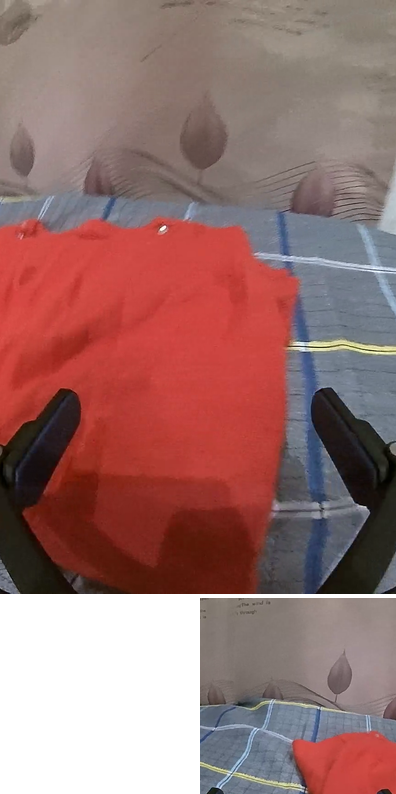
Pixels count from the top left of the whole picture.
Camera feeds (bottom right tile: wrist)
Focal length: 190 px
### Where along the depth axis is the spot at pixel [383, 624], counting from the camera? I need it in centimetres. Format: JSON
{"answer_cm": 33.9}

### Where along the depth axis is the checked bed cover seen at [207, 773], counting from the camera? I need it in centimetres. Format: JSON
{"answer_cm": 22.3}

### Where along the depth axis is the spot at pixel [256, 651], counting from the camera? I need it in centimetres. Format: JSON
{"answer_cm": 40.8}

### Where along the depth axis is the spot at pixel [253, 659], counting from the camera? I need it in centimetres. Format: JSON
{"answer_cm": 41.7}

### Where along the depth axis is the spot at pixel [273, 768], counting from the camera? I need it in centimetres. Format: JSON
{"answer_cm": 23.9}

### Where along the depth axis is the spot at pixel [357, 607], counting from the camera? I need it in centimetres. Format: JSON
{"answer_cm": 34.2}

